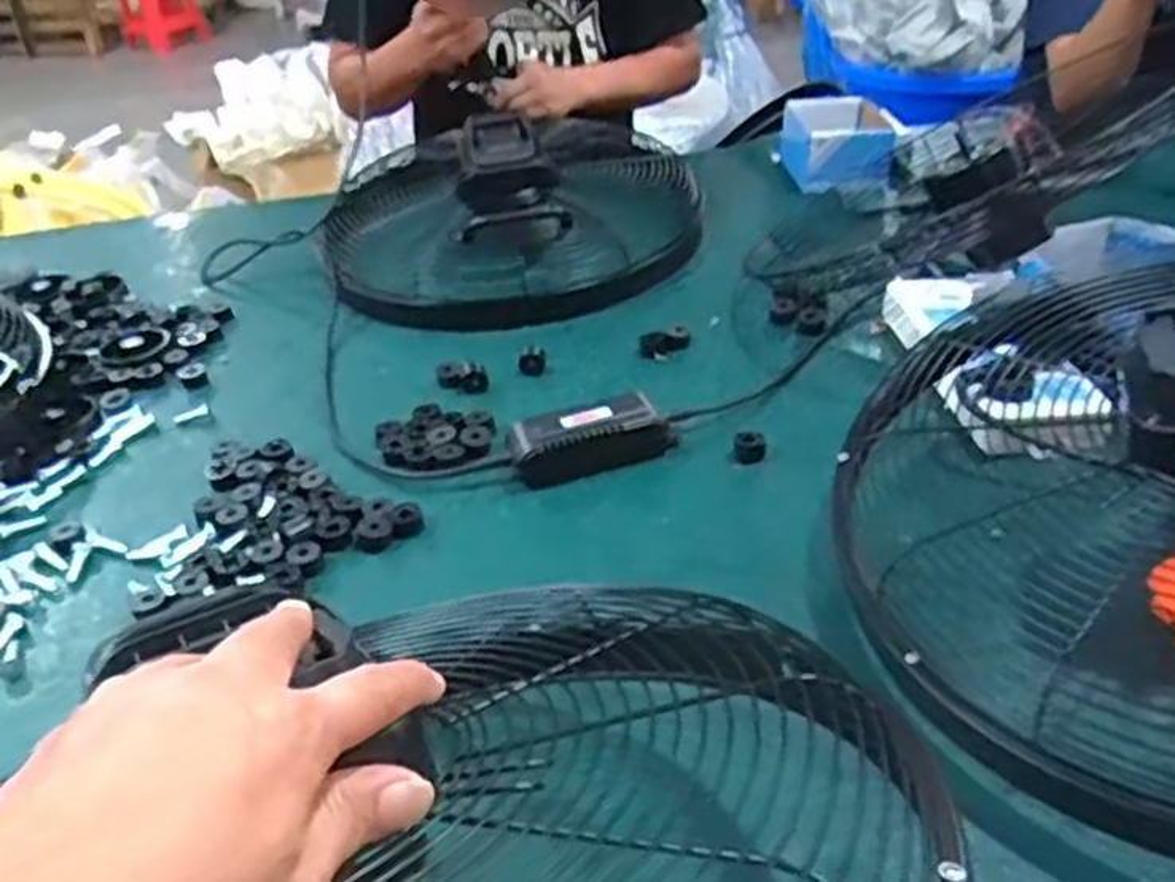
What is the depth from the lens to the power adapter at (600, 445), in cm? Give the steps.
Edges: (511, 462), (668, 423)
True span across the view ≈ 12.7 cm
Span in the image = √((668 - 511)² + (462 - 423)²) = 162 px
Focal length ≈ 970 px
Distance = focal length · true span / span in the image = 970 · 12.7 / 162 = 76.0 cm
